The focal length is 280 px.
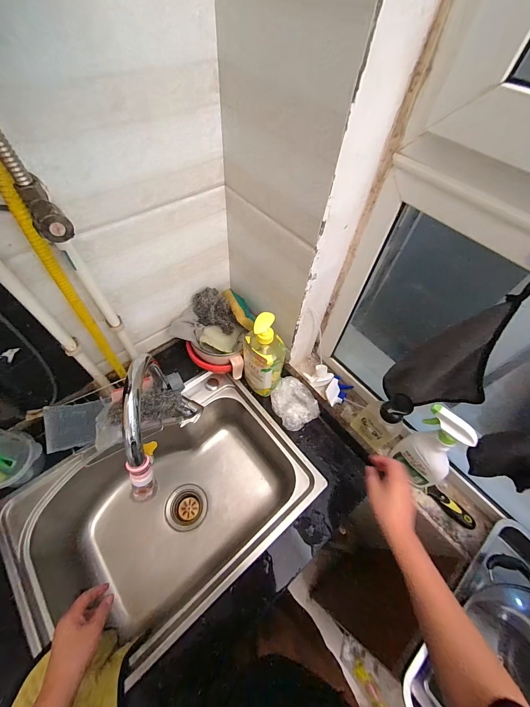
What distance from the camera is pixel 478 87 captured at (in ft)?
0.953

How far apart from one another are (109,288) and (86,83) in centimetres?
29.2

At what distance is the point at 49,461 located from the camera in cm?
64.6

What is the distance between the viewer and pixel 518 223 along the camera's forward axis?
13.06 inches

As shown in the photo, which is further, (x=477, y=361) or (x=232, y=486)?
(x=232, y=486)

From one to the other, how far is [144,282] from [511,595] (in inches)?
38.77

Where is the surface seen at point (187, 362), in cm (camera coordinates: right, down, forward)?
(-21.8, 2.5, 78.6)

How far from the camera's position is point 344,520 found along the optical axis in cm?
103.0

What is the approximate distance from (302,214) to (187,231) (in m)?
0.259

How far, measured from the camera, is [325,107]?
1.071 feet

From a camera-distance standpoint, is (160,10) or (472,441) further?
(472,441)

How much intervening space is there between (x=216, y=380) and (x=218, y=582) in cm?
43.9

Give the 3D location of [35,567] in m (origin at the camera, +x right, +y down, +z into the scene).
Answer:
(-0.449, 0.419, 0.549)

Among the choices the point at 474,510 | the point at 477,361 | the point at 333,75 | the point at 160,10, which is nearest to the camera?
the point at 333,75

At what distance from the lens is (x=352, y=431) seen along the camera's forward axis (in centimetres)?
66.1

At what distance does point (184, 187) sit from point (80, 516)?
2.474ft

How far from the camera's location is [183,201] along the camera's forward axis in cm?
52.3

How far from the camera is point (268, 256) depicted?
579 millimetres

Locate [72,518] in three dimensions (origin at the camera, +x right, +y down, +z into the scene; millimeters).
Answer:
(-437, 375, 638)

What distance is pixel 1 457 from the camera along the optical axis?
21.17 inches

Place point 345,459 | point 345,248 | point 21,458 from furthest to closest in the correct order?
1. point 345,459
2. point 21,458
3. point 345,248

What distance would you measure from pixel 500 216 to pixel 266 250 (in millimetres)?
367

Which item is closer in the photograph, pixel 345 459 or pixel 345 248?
pixel 345 248
